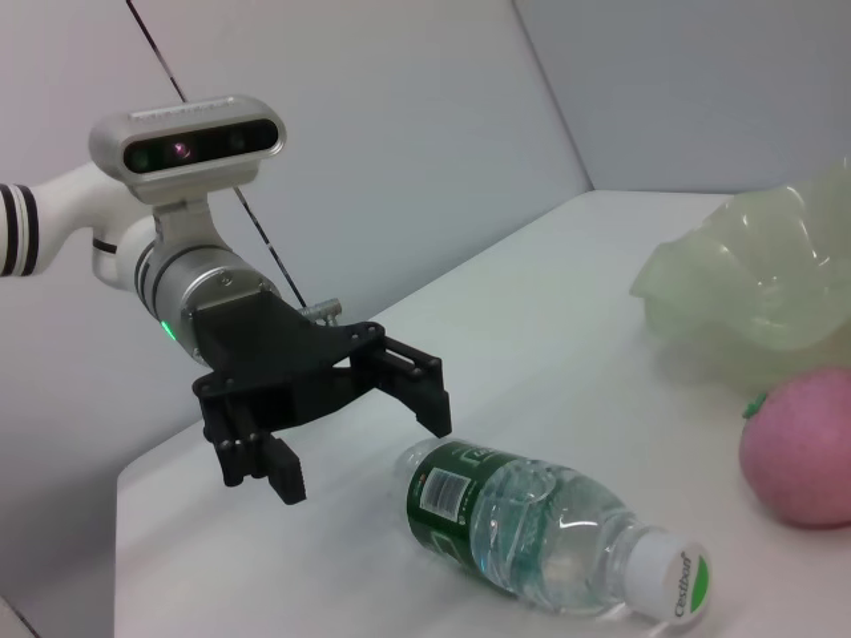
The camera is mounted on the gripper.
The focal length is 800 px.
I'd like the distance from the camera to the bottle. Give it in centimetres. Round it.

34

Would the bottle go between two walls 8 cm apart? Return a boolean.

true

